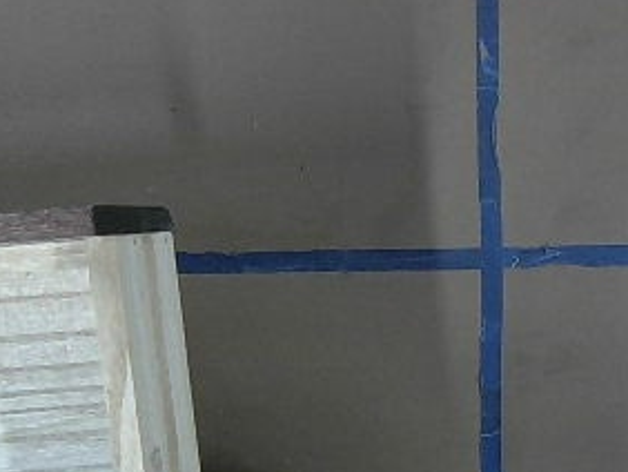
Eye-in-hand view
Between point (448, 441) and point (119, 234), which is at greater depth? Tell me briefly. Probably point (448, 441).
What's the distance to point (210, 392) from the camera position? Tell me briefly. Roughly 49.7 centimeters from the viewpoint.
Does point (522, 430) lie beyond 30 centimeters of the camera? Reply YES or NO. YES
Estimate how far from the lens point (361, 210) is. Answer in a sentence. I'd estimate 48.0 centimeters.
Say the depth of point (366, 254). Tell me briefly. Close to 48.2 centimeters.
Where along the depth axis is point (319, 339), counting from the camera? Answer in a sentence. The depth is 48.9 centimeters.
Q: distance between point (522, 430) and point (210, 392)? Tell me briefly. roughly 14.9 centimeters
